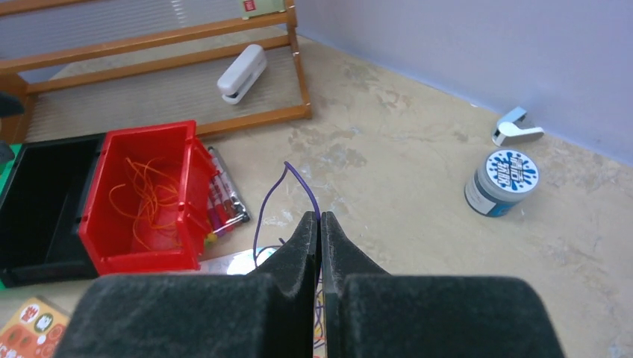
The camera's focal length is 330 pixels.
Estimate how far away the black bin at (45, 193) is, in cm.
41.8
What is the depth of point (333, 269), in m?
0.08
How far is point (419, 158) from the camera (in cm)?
47.4
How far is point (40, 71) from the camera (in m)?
0.59
